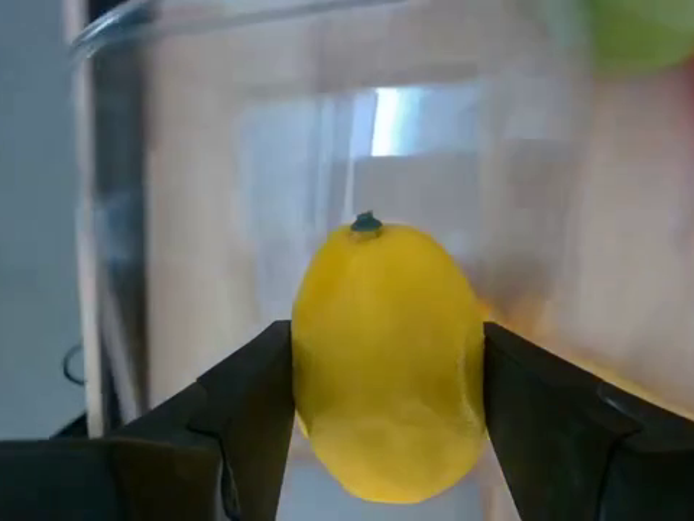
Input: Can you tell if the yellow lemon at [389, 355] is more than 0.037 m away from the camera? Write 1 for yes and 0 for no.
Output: 1
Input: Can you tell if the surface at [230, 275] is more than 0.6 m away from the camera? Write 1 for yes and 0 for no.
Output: 0
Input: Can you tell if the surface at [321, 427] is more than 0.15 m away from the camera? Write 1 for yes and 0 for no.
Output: 0
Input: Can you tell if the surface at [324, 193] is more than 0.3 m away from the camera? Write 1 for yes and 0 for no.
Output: 0
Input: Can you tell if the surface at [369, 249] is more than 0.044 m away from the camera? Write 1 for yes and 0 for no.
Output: 1
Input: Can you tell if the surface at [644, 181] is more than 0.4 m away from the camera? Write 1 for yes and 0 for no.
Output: 0
